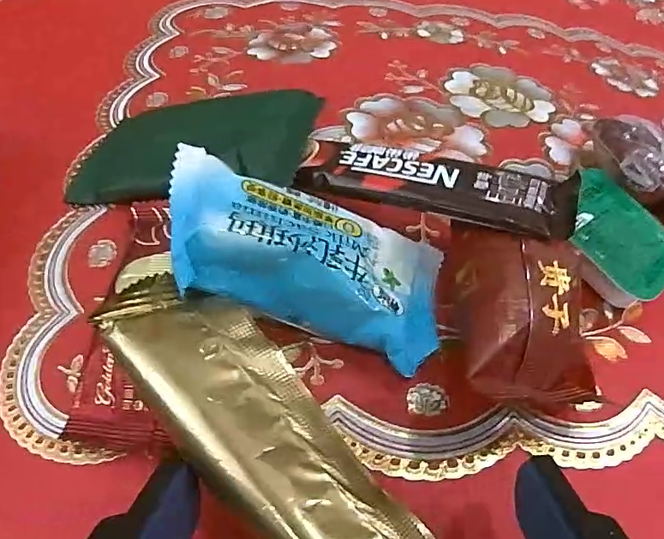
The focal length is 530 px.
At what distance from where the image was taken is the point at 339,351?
0.154 m

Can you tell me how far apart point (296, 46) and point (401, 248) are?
0.519 ft

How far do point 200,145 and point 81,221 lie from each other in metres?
0.053

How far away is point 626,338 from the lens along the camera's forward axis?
162 millimetres

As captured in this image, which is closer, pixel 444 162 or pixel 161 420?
pixel 161 420

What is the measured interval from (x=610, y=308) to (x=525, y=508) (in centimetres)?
9.6

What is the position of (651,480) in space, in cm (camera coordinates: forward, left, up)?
(13.2, -9.9, -6.3)

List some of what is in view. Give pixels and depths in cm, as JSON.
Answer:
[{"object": "long gold packet", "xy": [332, 517], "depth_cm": 9.8}, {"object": "small red sachet", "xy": [109, 397], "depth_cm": 13.6}, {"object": "red-brown sweet", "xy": [524, 328], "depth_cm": 12.5}, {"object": "green-lidded tub", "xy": [627, 251], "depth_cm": 16.3}, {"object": "blue wrapper", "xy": [297, 268], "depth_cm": 13.2}, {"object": "tabletop", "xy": [554, 2], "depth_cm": 33.3}]

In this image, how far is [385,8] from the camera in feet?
0.960

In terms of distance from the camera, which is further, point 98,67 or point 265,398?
point 98,67

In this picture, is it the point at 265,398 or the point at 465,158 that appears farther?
the point at 465,158

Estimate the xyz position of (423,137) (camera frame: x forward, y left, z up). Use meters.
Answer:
(0.216, -0.038, 0.056)

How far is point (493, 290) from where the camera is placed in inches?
5.30

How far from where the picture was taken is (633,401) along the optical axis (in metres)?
0.148

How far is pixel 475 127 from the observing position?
0.224m

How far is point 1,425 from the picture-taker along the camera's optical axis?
133 millimetres

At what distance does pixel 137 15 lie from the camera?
0.930 feet

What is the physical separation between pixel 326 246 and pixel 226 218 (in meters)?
0.027
